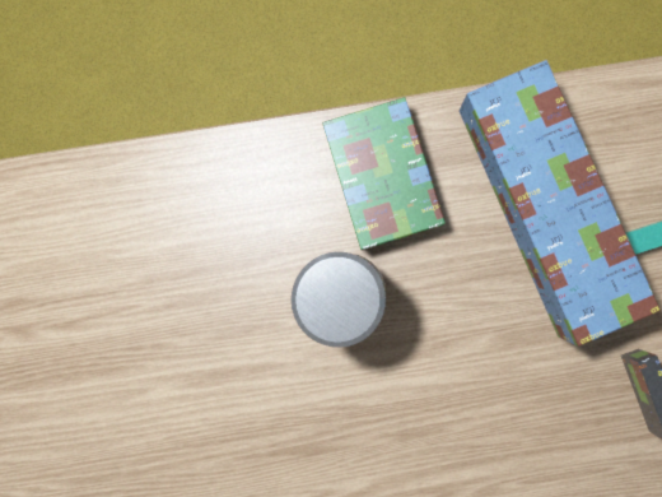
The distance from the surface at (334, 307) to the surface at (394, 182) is 0.134 m.
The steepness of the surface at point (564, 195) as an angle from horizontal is 0°.
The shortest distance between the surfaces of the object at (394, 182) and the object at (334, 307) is 0.005 m.
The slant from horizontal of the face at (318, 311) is 0°.
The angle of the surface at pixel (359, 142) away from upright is 90°.
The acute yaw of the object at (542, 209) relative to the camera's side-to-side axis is 67°.
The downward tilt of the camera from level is 86°.
